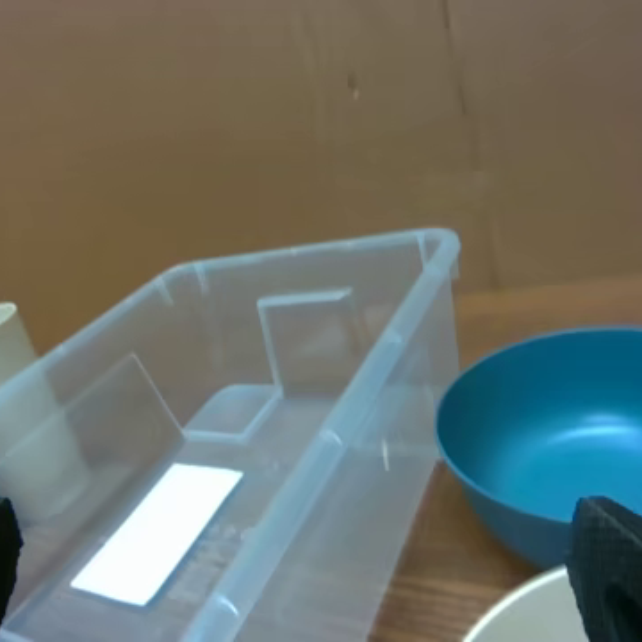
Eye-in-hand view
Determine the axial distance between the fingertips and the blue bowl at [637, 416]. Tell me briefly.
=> Something like 22.8 cm.
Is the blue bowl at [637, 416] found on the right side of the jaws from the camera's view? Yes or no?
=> yes
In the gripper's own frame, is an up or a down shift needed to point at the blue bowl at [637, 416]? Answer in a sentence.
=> The gripper should go down.
